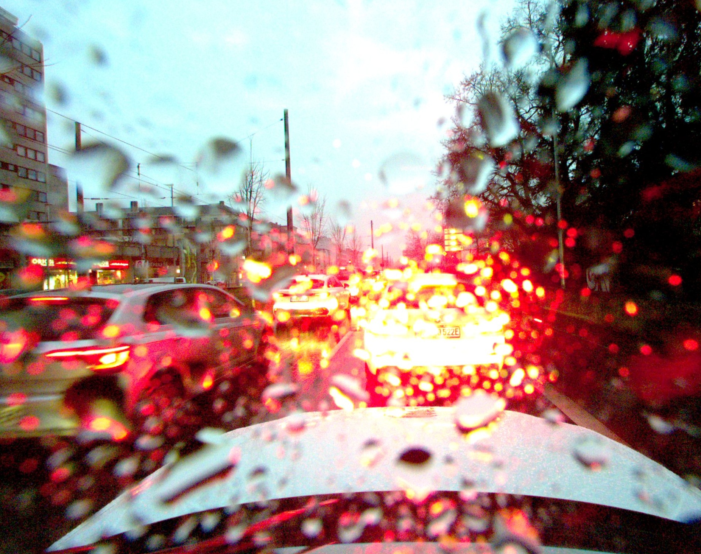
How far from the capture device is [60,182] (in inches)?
2712

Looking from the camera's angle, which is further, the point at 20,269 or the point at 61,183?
the point at 61,183

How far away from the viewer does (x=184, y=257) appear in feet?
216

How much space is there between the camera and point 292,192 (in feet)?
65.2

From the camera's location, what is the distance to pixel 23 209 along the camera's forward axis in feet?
178

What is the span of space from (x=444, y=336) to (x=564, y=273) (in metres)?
11.3

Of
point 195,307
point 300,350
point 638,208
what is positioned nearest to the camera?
point 195,307

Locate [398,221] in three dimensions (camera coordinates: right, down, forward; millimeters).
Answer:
(4886, -5353, 35659)

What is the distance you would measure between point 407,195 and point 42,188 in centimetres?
5233

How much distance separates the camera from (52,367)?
308cm

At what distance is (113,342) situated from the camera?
3.32 metres

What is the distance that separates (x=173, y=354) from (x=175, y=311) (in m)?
0.41

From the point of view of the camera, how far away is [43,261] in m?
43.5

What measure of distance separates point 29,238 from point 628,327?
164 ft

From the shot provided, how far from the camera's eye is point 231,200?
48.4 ft

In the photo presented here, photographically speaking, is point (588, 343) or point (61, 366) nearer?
point (61, 366)

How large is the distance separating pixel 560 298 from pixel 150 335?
1027 cm

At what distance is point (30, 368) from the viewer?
3.11m

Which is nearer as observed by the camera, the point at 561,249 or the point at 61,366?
the point at 61,366

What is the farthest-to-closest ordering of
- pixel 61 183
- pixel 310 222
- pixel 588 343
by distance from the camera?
pixel 61 183
pixel 310 222
pixel 588 343

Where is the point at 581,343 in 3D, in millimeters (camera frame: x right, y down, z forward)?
(4676, 1326, 6868)

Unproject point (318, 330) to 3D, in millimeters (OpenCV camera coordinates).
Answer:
(-861, 1523, 10888)

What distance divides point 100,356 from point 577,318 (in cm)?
981
